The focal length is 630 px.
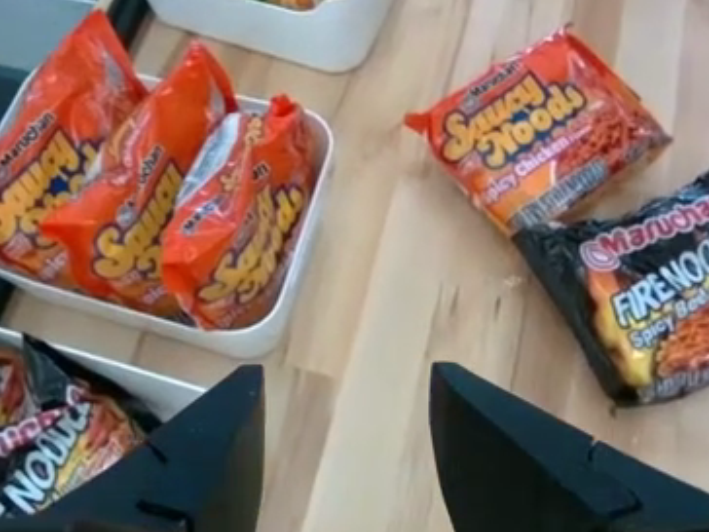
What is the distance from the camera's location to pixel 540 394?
38.6cm

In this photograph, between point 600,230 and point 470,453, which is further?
point 600,230

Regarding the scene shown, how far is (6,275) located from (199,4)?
9.38 inches

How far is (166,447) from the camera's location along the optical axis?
0.071m

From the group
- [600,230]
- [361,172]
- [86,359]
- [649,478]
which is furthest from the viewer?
[361,172]

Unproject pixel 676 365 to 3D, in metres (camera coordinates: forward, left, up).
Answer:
(0.355, -0.171, -0.054)

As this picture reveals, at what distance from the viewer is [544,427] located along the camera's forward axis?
8.1cm

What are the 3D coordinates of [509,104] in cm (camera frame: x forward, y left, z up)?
(41.8, -9.7, 10.3)

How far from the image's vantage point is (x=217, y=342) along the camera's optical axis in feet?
1.165

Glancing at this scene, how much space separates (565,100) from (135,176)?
26.7 cm

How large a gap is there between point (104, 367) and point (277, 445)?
114mm

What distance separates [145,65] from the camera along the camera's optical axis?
0.478 m

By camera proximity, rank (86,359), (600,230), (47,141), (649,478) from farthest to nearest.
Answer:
1. (600,230)
2. (47,141)
3. (86,359)
4. (649,478)

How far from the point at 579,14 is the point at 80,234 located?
40.5 centimetres

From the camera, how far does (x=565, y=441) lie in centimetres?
7.7

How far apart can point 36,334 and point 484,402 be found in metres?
0.381

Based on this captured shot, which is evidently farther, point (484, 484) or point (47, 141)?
point (47, 141)

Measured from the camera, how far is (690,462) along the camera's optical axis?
372 millimetres

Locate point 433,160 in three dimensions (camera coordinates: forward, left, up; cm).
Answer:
(45.1, -5.3, 7.3)

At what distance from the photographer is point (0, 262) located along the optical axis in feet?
1.121

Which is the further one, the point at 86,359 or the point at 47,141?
the point at 47,141

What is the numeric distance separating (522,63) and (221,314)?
0.262 metres

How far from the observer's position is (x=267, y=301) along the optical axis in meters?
0.325
